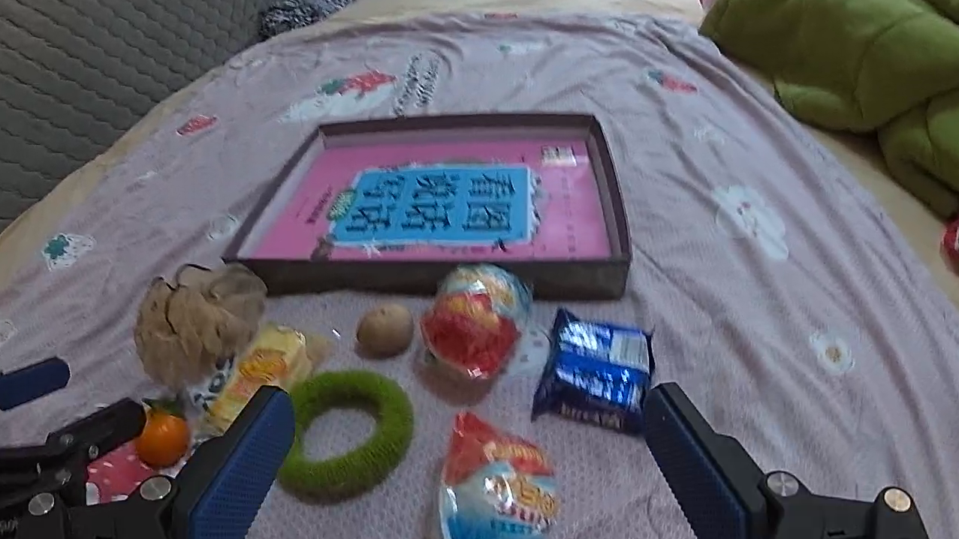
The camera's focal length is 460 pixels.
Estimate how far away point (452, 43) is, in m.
0.734
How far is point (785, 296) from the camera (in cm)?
26.8
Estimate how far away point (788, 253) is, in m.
0.302
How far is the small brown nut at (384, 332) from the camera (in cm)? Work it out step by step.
Physical span ≈ 3.3 cm
Edge pixels: (384, 303), (384, 359)
Apparent span = 359 - 303 = 56 px
Distance from the camera = focal length · physical span / apparent span = 460 · 3.3 / 56 = 27.1 cm
